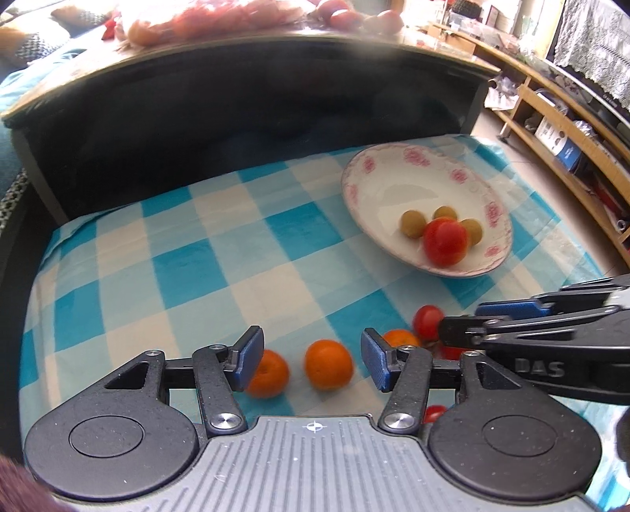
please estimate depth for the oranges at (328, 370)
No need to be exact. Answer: 6 inches.
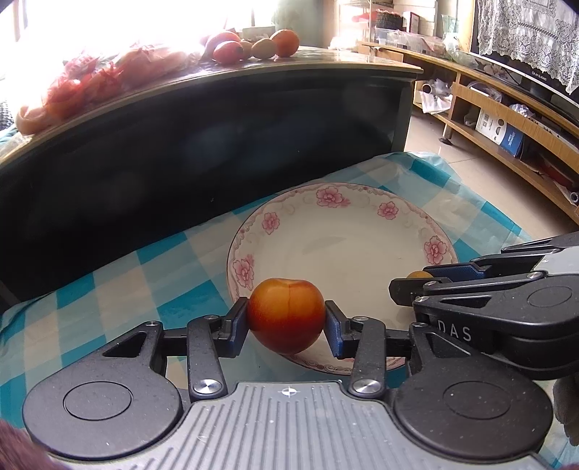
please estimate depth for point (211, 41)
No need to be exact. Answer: 9 inches.
